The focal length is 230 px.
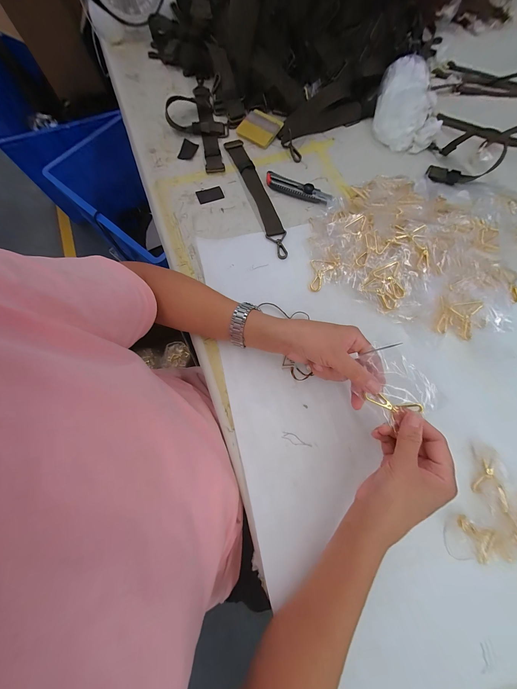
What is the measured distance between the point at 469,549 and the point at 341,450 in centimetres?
20.2

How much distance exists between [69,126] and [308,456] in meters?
1.461

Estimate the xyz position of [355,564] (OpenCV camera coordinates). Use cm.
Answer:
(10.4, 23.7, 25.1)

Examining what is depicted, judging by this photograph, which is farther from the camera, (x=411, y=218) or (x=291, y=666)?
(x=411, y=218)

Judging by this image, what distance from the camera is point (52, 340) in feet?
0.578

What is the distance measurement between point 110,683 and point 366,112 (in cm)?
92.4

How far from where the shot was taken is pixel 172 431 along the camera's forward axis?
0.819 ft

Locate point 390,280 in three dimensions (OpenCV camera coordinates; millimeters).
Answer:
(231, -113, 409)

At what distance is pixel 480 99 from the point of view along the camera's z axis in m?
0.586

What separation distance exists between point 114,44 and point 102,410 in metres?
1.051

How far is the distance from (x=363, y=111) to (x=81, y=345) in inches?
29.91

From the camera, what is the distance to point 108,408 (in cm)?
20.0

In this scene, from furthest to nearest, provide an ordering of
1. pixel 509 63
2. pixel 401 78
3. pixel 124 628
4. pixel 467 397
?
pixel 509 63
pixel 401 78
pixel 467 397
pixel 124 628

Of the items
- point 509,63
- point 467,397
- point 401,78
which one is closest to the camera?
point 467,397

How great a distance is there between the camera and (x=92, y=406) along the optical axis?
0.619 ft

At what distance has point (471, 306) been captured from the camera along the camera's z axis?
0.395 meters

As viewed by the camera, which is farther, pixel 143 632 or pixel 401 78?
pixel 401 78

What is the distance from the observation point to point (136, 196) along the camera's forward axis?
1084 mm

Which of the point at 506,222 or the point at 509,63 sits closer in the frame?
the point at 506,222

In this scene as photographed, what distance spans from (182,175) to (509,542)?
2.695 feet

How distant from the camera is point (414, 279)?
40.5cm

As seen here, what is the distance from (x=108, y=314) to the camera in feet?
0.807

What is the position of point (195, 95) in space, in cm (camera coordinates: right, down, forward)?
(-15.9, -63.1, 58.2)
